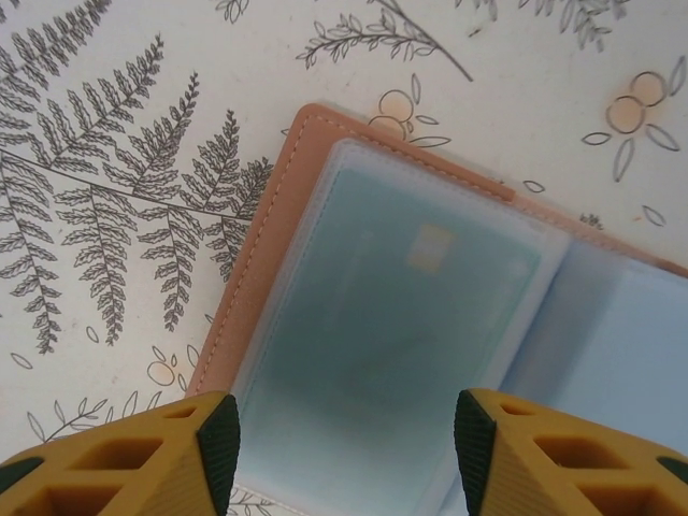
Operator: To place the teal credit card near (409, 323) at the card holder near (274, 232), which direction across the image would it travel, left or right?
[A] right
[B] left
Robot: B
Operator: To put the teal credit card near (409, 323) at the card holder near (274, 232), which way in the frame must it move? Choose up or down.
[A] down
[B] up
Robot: B
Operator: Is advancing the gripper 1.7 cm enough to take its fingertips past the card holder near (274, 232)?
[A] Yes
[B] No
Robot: B
